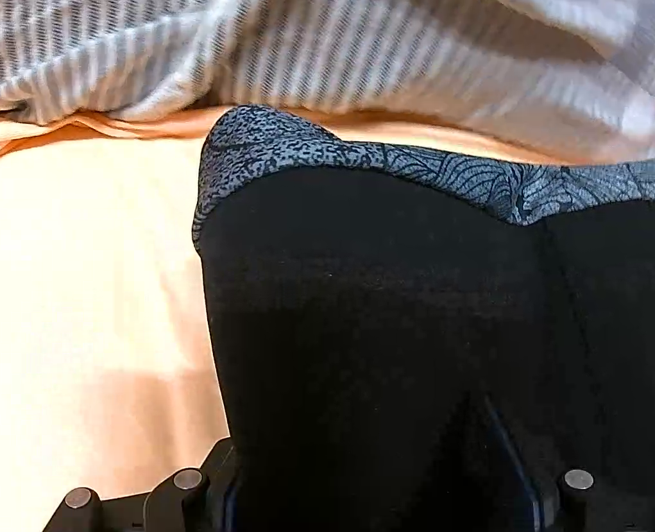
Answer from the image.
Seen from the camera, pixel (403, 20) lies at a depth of 22.0 cm.
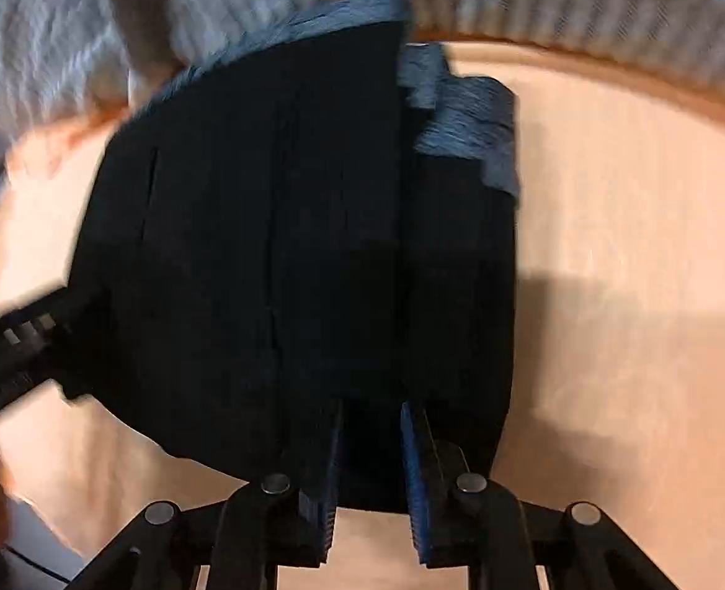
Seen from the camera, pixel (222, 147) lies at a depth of 14.8 cm.
